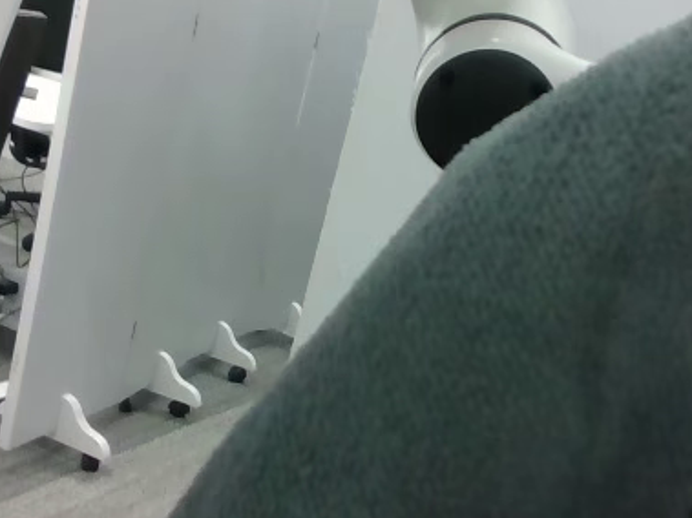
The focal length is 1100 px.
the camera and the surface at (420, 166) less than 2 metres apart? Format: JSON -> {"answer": true}
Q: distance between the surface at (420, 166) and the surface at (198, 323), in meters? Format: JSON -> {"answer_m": 1.75}
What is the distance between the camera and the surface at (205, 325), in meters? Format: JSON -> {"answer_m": 2.50}
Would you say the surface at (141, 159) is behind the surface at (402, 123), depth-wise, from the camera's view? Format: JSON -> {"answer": true}
